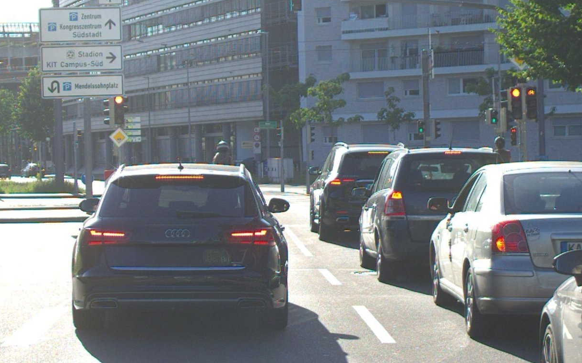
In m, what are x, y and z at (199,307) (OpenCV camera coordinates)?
(-0.72, 0.99, 12.96)

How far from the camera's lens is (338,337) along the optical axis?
1353 centimetres

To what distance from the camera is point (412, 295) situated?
671 inches

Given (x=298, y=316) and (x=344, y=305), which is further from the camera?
(x=344, y=305)

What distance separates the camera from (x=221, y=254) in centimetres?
1307

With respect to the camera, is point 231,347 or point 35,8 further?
point 35,8

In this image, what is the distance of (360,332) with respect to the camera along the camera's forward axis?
542 inches

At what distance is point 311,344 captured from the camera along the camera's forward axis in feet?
42.9

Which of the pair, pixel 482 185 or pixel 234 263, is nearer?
pixel 234 263

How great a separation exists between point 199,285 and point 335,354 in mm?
1262

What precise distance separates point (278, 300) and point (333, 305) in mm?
3085

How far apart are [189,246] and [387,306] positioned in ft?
11.2

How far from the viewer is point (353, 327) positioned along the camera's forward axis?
14123 millimetres

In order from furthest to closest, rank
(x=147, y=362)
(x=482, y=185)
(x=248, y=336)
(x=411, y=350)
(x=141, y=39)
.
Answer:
1. (x=141, y=39)
2. (x=482, y=185)
3. (x=248, y=336)
4. (x=411, y=350)
5. (x=147, y=362)

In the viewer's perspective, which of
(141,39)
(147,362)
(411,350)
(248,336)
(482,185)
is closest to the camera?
(147,362)

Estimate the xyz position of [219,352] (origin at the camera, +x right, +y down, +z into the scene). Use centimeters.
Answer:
(-54, 129, 1243)

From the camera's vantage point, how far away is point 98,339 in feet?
43.2

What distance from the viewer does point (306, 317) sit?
49.2 feet

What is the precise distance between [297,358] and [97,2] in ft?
93.5

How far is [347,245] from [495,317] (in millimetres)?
13154

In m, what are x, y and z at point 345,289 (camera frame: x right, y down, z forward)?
(0.59, 1.17, 17.81)

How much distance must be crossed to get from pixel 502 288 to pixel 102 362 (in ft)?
10.8

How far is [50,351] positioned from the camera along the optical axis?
1242 cm
